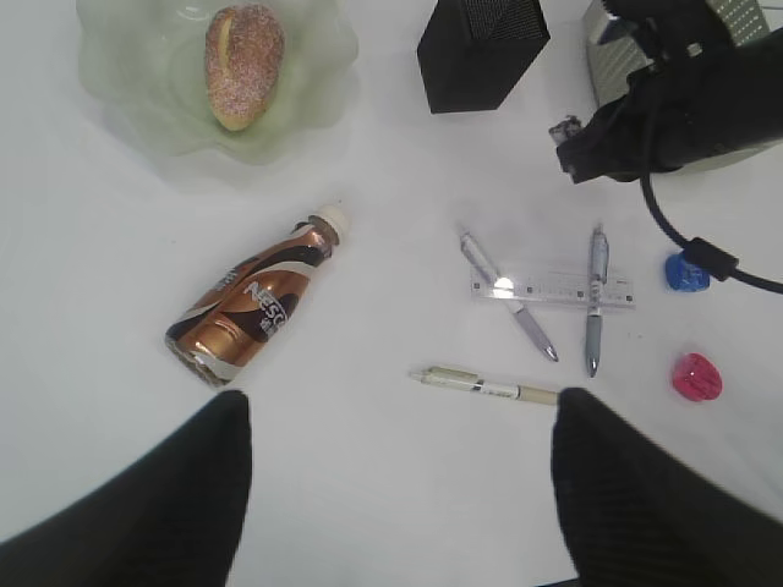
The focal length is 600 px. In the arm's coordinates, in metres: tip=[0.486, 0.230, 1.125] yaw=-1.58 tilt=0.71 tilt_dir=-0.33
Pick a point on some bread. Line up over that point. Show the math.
Bread: at (246, 37)
Spot straight below the gripper: (270, 449)
Error right in the picture ~ -0.044 m
Error up in the picture ~ 0.312 m
Picture right, in the arm's axes = (cos(yaw), sin(yaw)) = (cos(-1.58), sin(-1.58)) = (-0.009, -1.000)
Picture up, in the arm's axes = (-sin(yaw), cos(yaw)) = (1.000, -0.009)
Move = error right * picture right + error up * picture up = -0.044 * (-0.009, -1.000) + 0.312 * (1.000, -0.009) = (0.312, 0.041) m
Target = tip + move = (0.486, 0.230) + (0.312, 0.041) = (0.798, 0.271) m
Length of the move = sqrt(0.312**2 + 0.041**2) = 0.315 m
Already lined up (within 0.02 m)? 0.315 >= 0.02, so no
